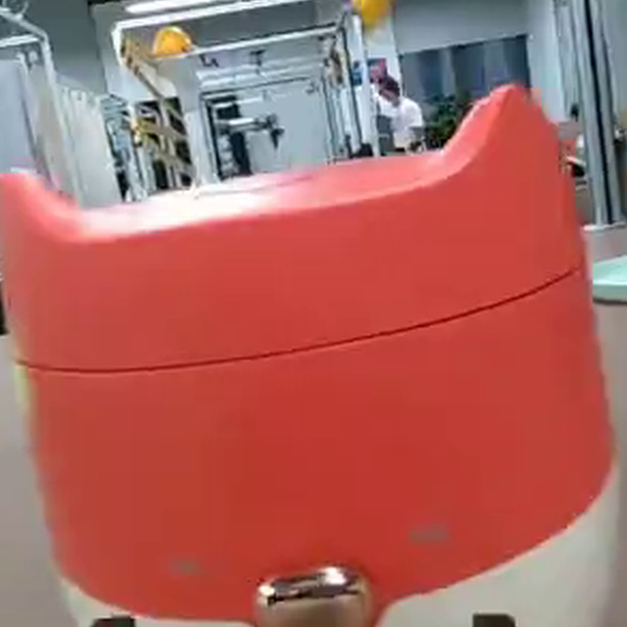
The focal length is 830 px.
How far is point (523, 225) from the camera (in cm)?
19.0
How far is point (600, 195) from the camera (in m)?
1.35
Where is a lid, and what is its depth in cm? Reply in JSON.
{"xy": [337, 253], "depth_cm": 17.2}
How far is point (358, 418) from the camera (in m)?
0.18
